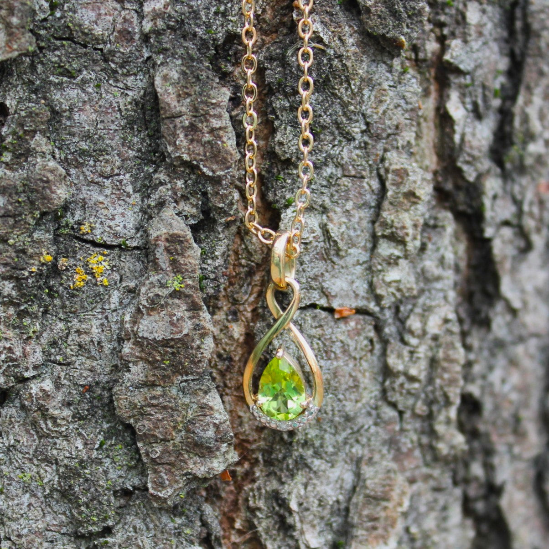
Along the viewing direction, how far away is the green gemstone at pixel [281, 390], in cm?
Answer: 8.6 cm
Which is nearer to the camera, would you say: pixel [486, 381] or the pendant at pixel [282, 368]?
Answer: the pendant at pixel [282, 368]
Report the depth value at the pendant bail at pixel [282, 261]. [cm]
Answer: 8.3 cm
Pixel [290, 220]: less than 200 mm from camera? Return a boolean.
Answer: true
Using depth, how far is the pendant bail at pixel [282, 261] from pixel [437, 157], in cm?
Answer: 2.8 cm
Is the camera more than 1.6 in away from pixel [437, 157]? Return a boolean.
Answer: true
